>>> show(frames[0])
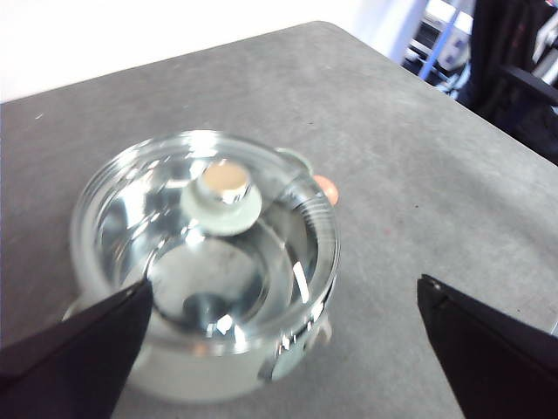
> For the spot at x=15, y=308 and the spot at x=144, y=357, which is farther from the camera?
the spot at x=15, y=308
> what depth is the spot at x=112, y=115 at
about 0.642 m
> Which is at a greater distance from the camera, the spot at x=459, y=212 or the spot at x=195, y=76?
the spot at x=195, y=76
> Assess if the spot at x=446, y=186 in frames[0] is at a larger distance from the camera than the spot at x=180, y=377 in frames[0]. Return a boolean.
true
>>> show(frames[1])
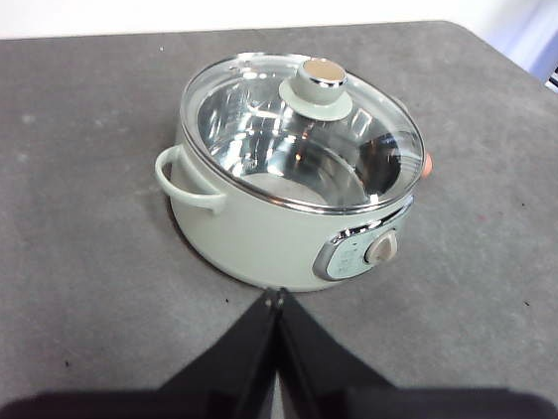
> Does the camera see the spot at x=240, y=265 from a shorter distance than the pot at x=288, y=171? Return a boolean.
true
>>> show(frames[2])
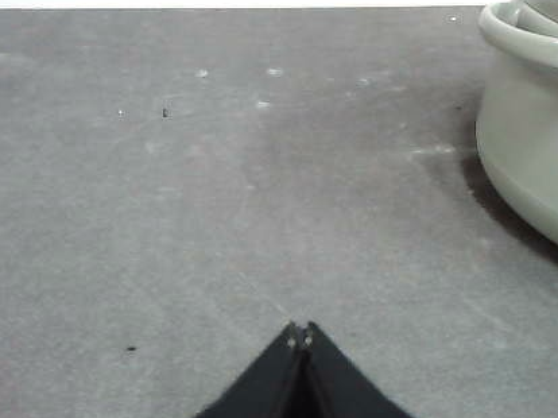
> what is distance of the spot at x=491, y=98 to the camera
about 0.350 m
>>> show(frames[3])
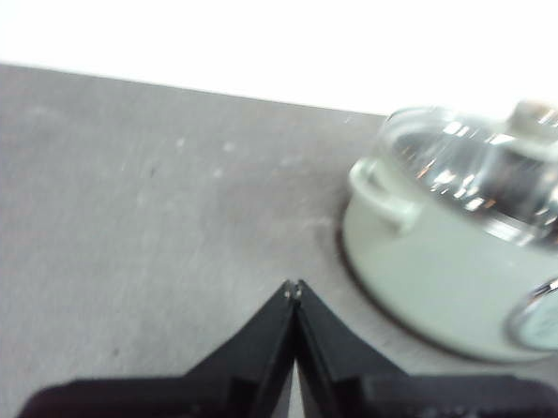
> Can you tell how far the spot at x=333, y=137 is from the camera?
about 0.690 m
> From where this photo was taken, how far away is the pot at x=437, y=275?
about 0.327 m
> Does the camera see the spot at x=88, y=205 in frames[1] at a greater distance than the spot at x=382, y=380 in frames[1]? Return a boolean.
true
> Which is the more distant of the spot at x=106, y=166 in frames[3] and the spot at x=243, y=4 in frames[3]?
the spot at x=243, y=4 in frames[3]
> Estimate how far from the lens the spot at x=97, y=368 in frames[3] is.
about 0.308 m
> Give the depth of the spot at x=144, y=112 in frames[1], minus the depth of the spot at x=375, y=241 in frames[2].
0.273 m
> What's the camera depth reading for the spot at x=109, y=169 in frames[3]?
about 0.505 m
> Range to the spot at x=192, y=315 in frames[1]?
about 0.425 m
